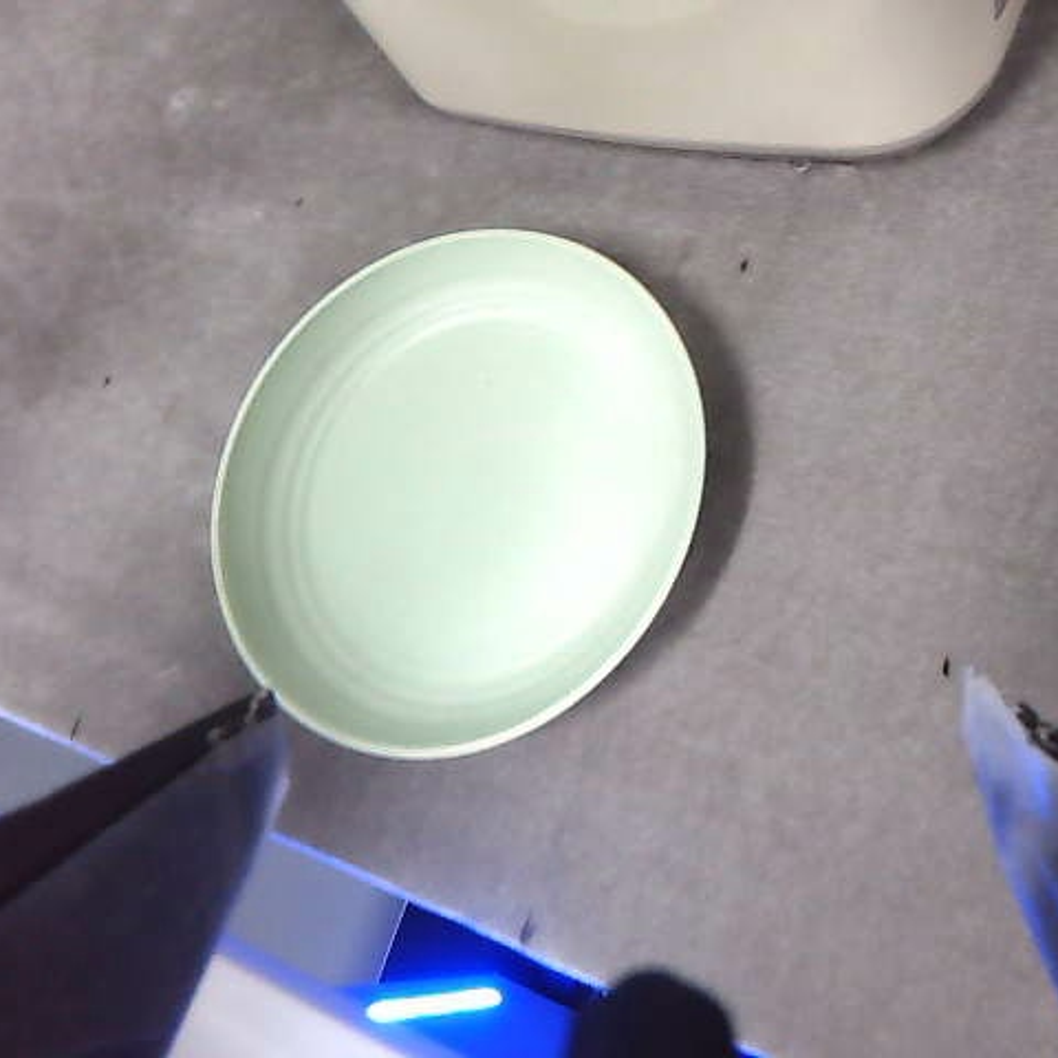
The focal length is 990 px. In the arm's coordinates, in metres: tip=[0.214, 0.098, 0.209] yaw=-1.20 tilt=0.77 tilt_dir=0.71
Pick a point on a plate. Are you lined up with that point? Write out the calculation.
Plate: pixel (459, 490)
Where the gripper would land, going straight down: (817, 815)
Gap right in the picture ≈ -0.128 m
Gap up in the picture ≈ 0.118 m
Picture right, in the arm's axes = (cos(yaw), sin(yaw)) = (cos(-1.20), sin(-1.20)) = (0.362, -0.932)
Picture up, in the arm's axes = (-sin(yaw), cos(yaw)) = (0.932, 0.362)
Move = gap right × picture right + gap up × picture up = -0.128 × (0.362, -0.932) + 0.118 × (0.932, 0.362) = (0.064, 0.162) m
Goal = tip + move = (0.214, 0.098) + (0.064, 0.162) = (0.278, 0.260) m
Length of the move = √(0.064² + 0.162²) = 0.174 m
Lined up (within 0.02 m)? 0.174 ≥ 0.02, so no
